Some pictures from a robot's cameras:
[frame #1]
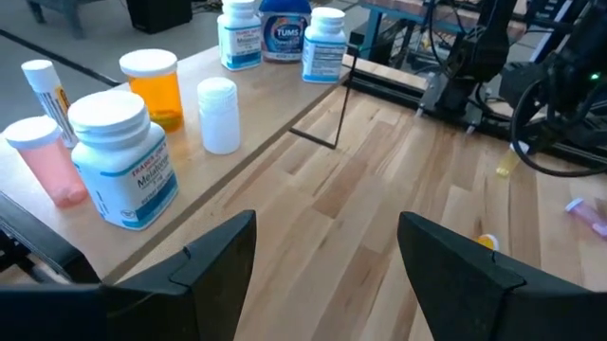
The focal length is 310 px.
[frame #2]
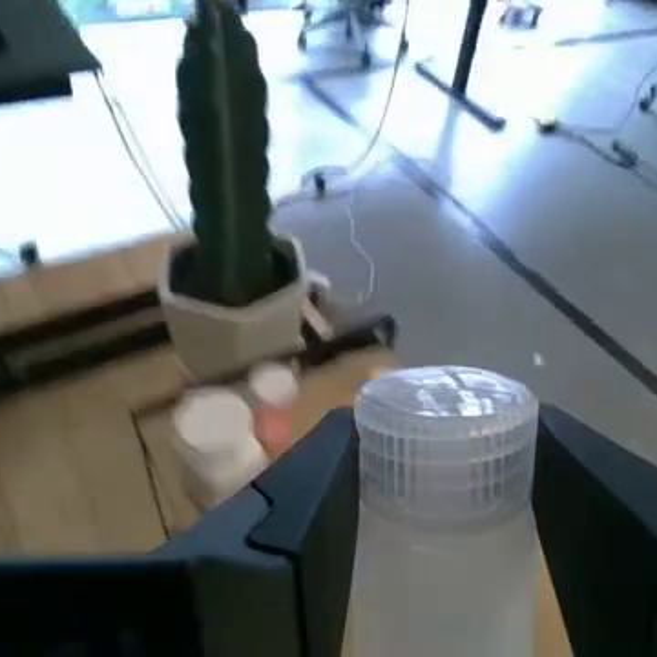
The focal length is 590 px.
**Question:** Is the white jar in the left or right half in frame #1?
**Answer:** left

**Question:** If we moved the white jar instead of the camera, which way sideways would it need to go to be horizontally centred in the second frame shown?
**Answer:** right

